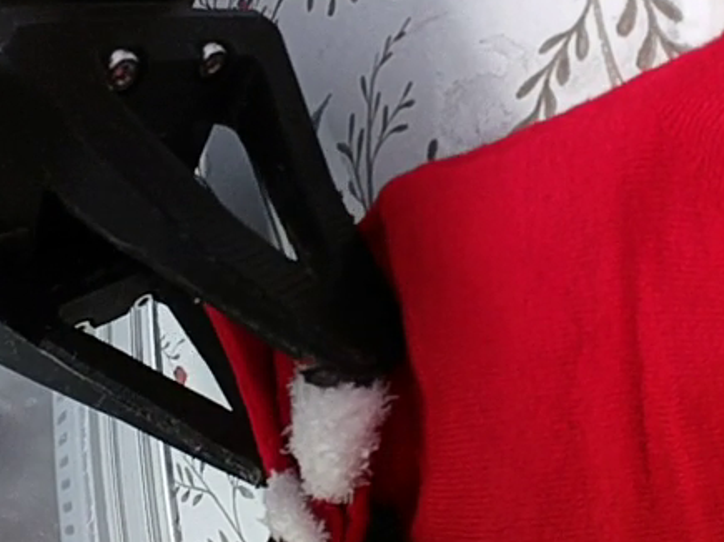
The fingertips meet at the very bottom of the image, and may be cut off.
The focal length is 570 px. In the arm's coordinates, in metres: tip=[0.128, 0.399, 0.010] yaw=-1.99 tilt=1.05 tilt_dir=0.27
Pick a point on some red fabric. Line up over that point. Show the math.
Red fabric: pixel (619, 453)
Where the gripper would land: (351, 527)
Offset right in the image: about 0.051 m
Offset up in the image: about 0.014 m
Image right, in the arm's axes = (cos(yaw), sin(yaw)) = (cos(-1.99), sin(-1.99)) = (-0.407, -0.913)
Image up, in the arm's axes = (-sin(yaw), cos(yaw)) = (0.913, -0.407)
Move = offset right * image right + offset up * image up = 0.051 * (-0.407, -0.913) + 0.014 * (0.913, -0.407) = (-0.008, -0.052) m
New position = tip + move = (0.128, 0.399) + (-0.008, -0.052) = (0.120, 0.347) m
Distance to move = sqrt((-0.008)^2 + (-0.052)^2) = 0.053 m
Lined up before moving (within 0.02 m)? 0.053 >= 0.02, so no
